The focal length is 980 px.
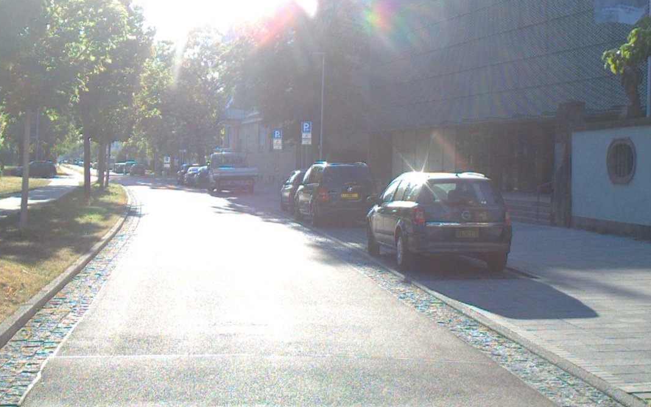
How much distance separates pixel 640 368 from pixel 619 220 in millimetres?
14802

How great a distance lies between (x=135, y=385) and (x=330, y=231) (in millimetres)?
17011

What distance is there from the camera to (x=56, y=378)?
7.36m

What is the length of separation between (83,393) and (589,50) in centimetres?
2914

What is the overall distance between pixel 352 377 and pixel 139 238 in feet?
44.1

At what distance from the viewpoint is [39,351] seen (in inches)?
333

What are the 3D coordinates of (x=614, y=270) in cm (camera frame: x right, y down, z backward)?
(438, 97, -1537)

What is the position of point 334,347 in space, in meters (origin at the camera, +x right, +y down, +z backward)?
(0.07, 1.19, -8.65)

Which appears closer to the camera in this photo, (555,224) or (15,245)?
(15,245)

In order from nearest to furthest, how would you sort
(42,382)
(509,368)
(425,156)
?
(42,382), (509,368), (425,156)

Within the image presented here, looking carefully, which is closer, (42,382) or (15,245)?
(42,382)

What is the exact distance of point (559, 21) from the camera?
35251mm

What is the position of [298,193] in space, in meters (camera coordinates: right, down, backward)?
(-0.90, -0.31, -31.65)

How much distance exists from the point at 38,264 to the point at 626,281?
328 inches

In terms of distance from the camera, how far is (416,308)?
1173cm

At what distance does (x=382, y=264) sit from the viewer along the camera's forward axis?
16.9 meters

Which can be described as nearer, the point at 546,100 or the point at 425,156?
the point at 546,100

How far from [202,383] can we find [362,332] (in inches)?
107

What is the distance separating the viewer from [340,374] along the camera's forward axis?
24.8 feet

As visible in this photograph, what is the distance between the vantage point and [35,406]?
6622 millimetres

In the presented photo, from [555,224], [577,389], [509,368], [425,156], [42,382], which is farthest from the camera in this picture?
[425,156]

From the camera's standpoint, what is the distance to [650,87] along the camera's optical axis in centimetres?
2488

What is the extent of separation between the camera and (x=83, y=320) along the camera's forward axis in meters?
10.1
